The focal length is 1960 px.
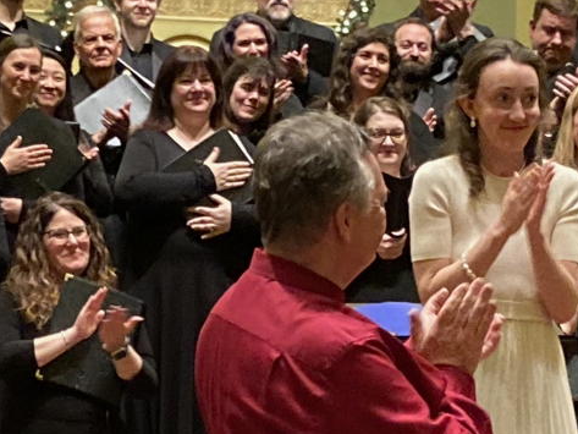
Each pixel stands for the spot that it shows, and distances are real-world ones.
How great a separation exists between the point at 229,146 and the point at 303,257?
3352 millimetres

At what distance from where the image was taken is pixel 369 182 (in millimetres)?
2901

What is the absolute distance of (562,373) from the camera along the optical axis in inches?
145

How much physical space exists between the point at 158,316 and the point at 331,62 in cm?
168

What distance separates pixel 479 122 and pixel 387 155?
2.63 m

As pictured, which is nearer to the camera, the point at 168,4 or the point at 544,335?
the point at 544,335

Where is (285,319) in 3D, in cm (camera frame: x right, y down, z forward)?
(-1, 15, 284)

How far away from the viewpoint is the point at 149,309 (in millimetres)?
6270

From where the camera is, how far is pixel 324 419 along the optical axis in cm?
281

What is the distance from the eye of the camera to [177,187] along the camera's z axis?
6129 mm

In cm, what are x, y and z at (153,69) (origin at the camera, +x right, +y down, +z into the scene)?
(-54, -59, 779)

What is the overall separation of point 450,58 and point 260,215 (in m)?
4.77

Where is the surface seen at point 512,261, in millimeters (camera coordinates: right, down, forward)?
(408, 80, 3594)

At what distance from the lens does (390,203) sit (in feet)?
20.6

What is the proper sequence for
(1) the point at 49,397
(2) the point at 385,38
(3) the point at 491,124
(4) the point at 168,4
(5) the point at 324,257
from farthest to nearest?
(4) the point at 168,4, (2) the point at 385,38, (1) the point at 49,397, (3) the point at 491,124, (5) the point at 324,257

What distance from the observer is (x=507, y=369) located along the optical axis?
363cm

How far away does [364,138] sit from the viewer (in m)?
2.96

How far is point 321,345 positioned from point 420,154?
12.5ft

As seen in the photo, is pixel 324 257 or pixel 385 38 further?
pixel 385 38

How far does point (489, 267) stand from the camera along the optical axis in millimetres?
3514

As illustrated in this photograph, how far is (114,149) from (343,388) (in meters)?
4.07

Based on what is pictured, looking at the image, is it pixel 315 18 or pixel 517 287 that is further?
pixel 315 18

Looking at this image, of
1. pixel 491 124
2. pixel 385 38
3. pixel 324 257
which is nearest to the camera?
pixel 324 257
